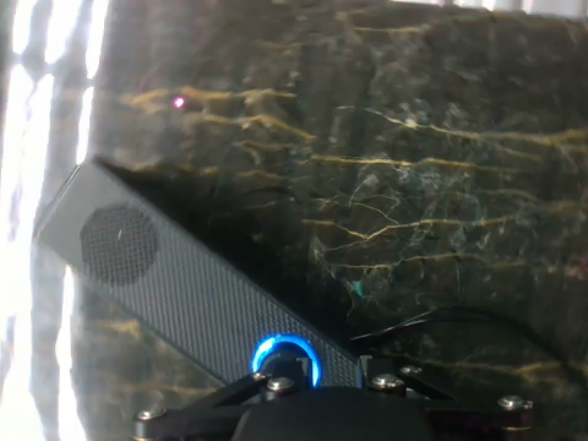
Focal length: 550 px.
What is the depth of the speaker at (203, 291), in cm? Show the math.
True span: about 5.4 cm
Endpoints: (166, 341), (226, 262)
Span in the image = sqrt((226 - 166)^2 + (341 - 262)^2) = 99 px
Depth = focal length * true span / span in the image = 550 * 5.4 / 99 = 30.0 cm
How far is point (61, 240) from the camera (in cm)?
29.9
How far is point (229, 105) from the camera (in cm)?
33.9
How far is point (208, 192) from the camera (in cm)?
34.7
